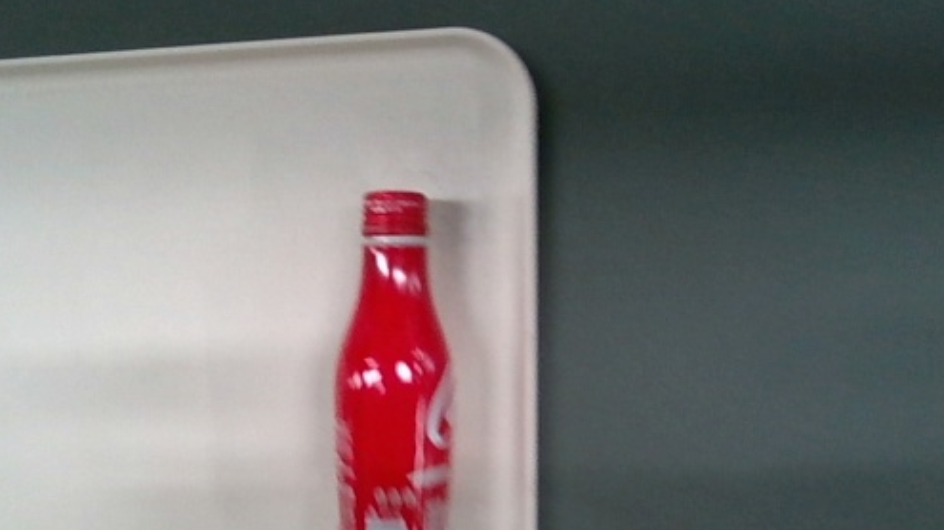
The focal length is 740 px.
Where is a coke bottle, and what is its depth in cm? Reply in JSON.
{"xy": [395, 431], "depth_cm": 32.1}
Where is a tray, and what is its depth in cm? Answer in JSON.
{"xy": [82, 307], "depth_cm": 37.4}
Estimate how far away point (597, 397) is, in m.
0.341
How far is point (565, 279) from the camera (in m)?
0.338
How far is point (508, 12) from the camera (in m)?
0.326
